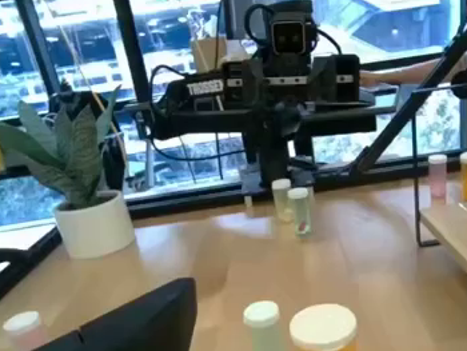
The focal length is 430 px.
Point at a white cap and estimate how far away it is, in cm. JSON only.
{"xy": [323, 324], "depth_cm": 29.6}
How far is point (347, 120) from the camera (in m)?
1.159
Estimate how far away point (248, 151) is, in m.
0.782
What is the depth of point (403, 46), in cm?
307.2
